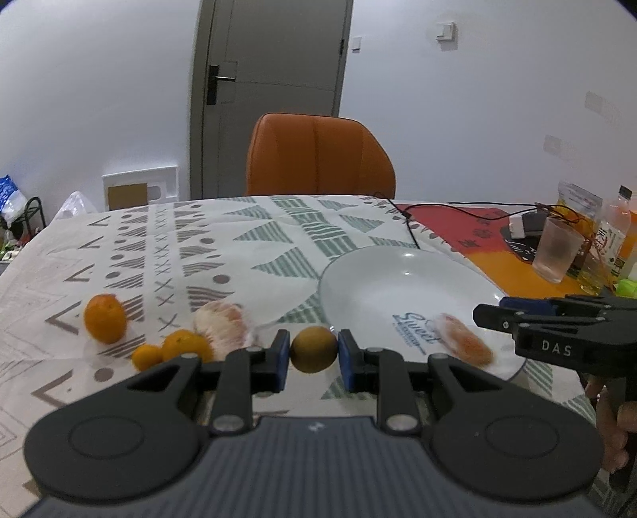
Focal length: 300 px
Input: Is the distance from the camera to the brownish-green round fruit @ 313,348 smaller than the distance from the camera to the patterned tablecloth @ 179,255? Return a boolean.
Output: true
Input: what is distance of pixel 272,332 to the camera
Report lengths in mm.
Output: 249 mm
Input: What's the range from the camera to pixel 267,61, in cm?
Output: 135.4 cm
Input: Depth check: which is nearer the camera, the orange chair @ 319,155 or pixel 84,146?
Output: the orange chair @ 319,155
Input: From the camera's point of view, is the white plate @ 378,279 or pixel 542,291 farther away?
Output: pixel 542,291
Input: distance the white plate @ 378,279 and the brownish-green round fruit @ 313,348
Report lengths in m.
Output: 0.200 m
